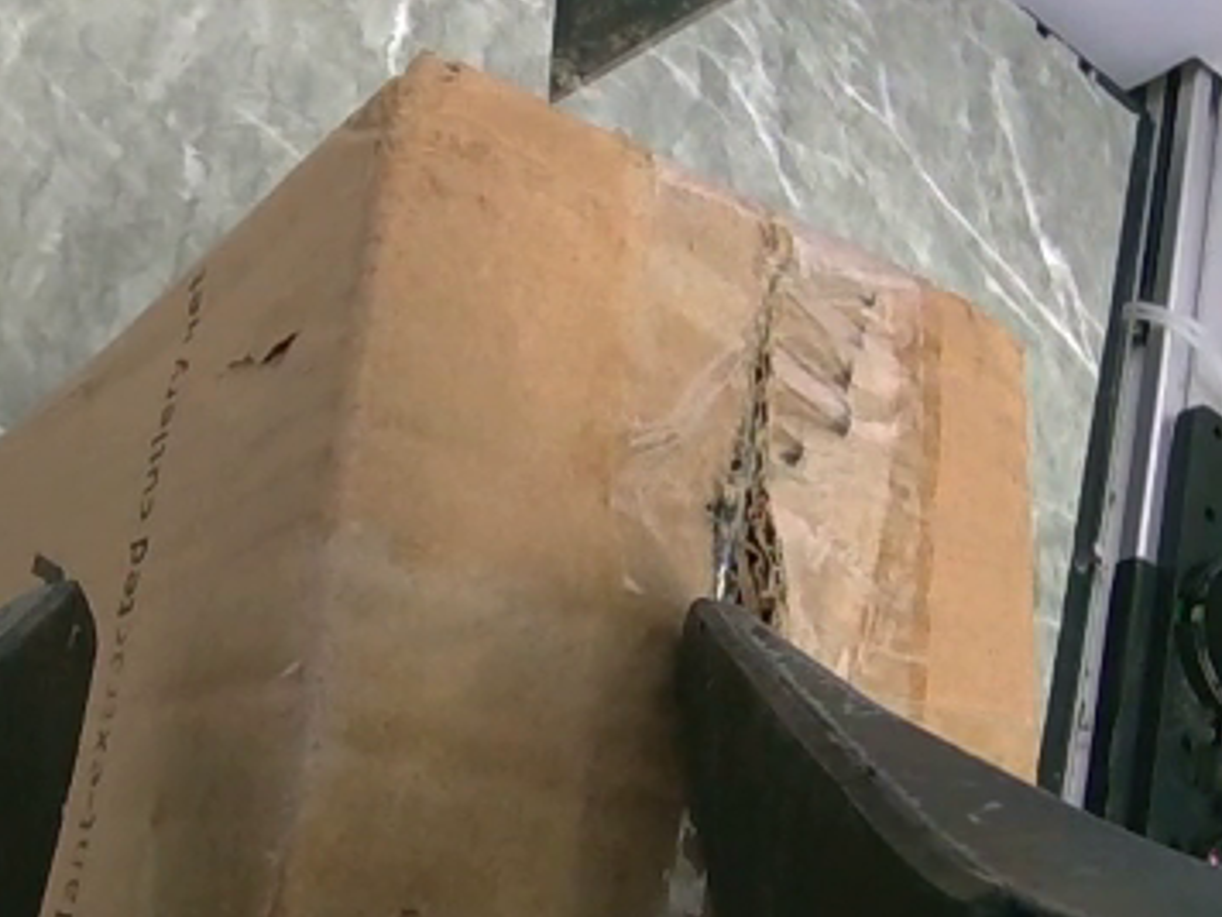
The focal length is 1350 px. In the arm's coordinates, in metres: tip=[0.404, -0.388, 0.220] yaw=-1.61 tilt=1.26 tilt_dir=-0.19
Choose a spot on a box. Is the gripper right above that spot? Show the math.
Box: pixel (393, 499)
Where the gripper would land: (378, 625)
Offset right in the picture ≈ -0.007 m
Offset up in the picture ≈ 0.008 m
Picture right, in the arm's axes = (cos(yaw), sin(yaw)) = (cos(-1.61), sin(-1.61)) = (-0.039, -0.999)
Picture up, in the arm's axes = (-sin(yaw), cos(yaw)) = (0.999, -0.039)
Move = offset right * picture right + offset up * picture up = -0.007 * (-0.039, -0.999) + 0.008 * (0.999, -0.039) = (0.008, 0.007) m
Target = tip + move = (0.404, -0.388) + (0.008, 0.007) = (0.412, -0.381) m
Distance to move = sqrt(0.008^2 + 0.007^2) = 0.011 m
Lined up (within 0.02 m)? 0.011 < 0.02, so yes
